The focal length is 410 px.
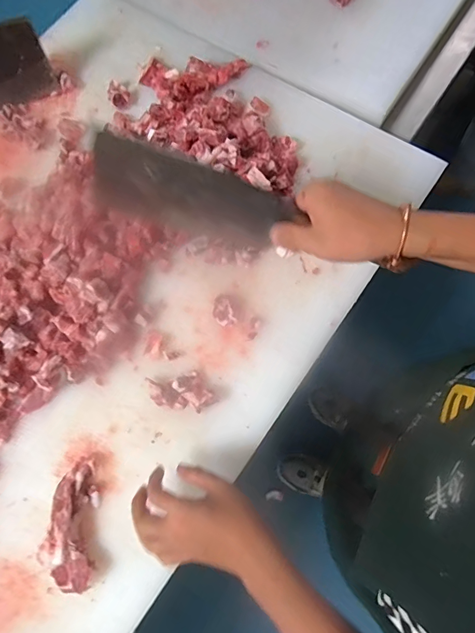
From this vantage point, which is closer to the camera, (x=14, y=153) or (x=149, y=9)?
(x=14, y=153)

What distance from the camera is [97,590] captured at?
51.5cm

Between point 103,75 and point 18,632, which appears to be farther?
point 103,75

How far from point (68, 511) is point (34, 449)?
0.344ft

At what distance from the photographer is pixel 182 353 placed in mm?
602

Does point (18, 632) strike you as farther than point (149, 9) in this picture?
No

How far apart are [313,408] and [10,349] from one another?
94.6cm

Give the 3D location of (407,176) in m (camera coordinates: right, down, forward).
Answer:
(0.280, -0.230, 0.678)

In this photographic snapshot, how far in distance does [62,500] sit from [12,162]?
0.554 meters

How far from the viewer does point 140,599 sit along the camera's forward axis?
1.698ft

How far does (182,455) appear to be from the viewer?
0.551 m

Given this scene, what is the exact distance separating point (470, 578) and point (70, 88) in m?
0.863

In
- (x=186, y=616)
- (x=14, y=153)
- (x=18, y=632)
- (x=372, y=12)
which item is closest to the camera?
(x=18, y=632)

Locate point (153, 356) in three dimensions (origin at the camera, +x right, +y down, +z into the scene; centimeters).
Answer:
(-12.1, 5.7, 59.4)

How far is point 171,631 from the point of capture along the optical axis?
1451mm

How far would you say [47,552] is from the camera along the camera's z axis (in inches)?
19.90

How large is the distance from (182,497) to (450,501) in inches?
11.63

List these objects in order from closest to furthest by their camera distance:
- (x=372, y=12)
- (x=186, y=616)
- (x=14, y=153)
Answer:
(x=14, y=153) → (x=372, y=12) → (x=186, y=616)

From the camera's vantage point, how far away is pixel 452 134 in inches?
52.80

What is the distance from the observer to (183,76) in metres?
0.694

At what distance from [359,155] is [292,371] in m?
0.388

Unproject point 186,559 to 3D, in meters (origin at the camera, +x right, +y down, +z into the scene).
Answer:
(-0.056, 0.267, 0.453)

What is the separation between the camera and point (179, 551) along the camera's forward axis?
0.449 metres
